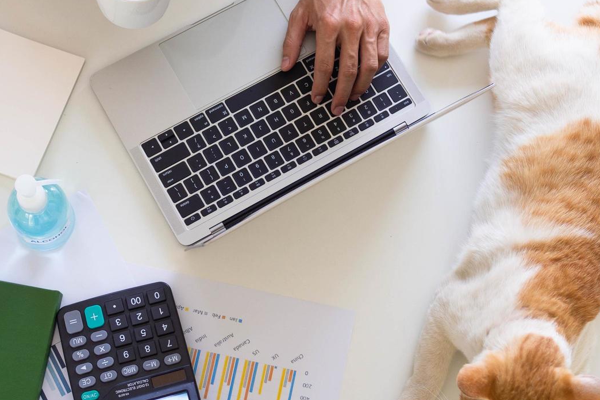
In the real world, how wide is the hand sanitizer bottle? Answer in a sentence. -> To grasp the hand sanitizer bottle, the gripper must open about 5.9 cm.
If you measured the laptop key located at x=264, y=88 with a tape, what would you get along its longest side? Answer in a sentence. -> Along its longest axis, the laptop key located at x=264, y=88 measures 9.1 cm.
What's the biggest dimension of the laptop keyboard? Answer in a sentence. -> The length of the laptop keyboard is about 26.8 cm.
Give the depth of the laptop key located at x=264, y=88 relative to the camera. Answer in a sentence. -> The laptop key located at x=264, y=88 sits 80.8 cm from the camera.
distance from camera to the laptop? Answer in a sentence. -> The scene depth at the laptop is 79.7 cm.
